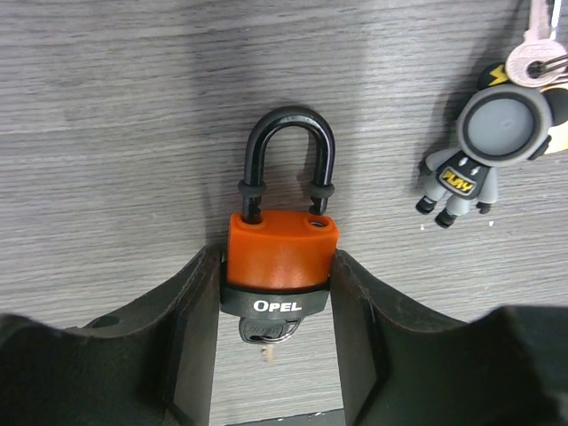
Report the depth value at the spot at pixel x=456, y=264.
The spot at pixel x=456, y=264 sits 177 millimeters from the camera.
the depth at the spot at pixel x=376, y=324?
From where the picture was taken, the spot at pixel x=376, y=324 is about 77 millimeters away.
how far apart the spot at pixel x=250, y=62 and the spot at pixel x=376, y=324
In the real scene, the spot at pixel x=250, y=62 and the spot at pixel x=376, y=324 are separated by 84 millimeters, point to point.
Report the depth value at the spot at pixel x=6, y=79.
The depth of the spot at pixel x=6, y=79 is 102 millimeters.
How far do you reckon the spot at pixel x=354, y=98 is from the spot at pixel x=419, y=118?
Measured in 3D, the distance from the spot at pixel x=354, y=98 to the spot at pixel x=419, y=118 is 26 millimeters.
